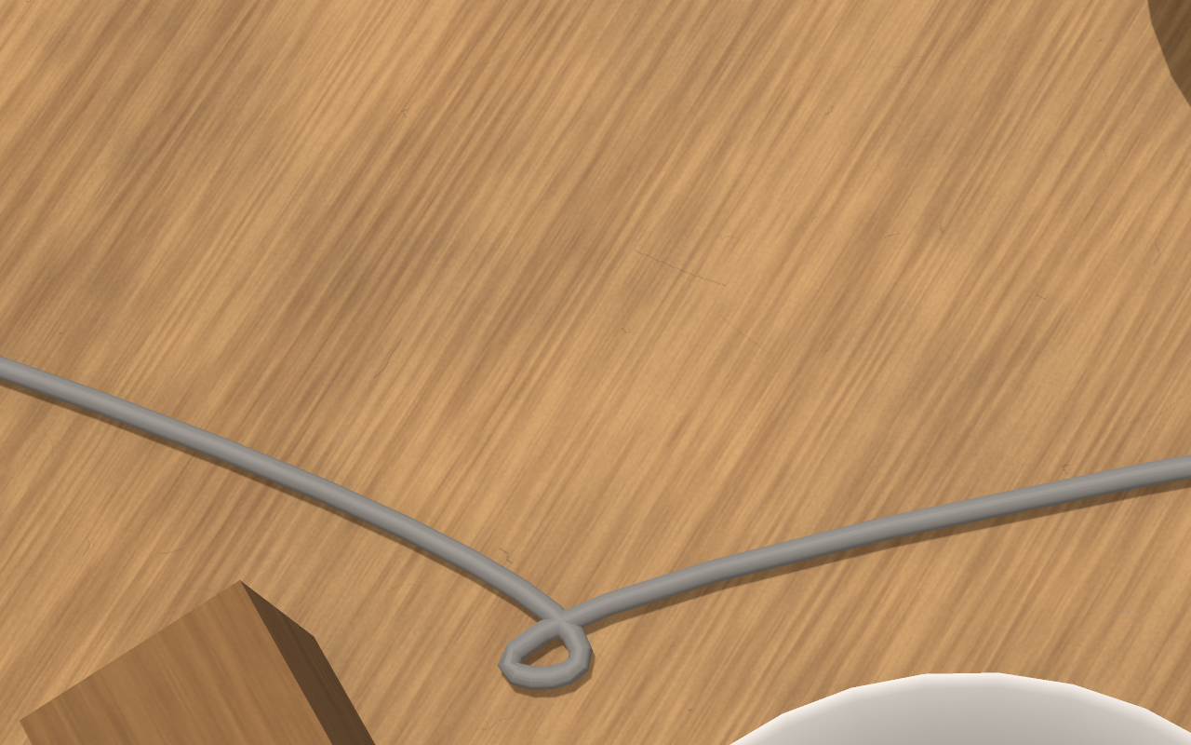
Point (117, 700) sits 0.563m from the camera.
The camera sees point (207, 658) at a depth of 0.562m.
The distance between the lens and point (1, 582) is 0.631m.
